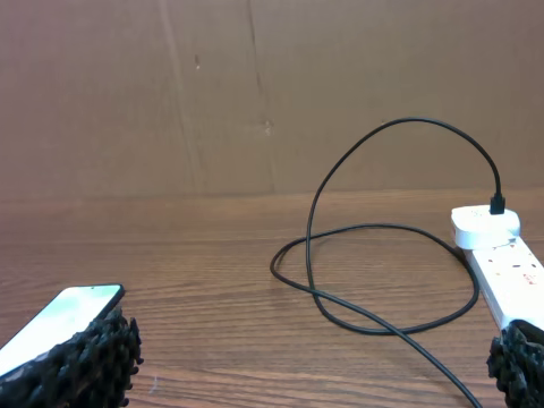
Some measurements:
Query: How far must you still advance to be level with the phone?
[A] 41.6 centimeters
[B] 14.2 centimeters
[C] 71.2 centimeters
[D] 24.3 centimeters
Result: D
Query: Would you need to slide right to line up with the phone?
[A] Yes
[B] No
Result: B
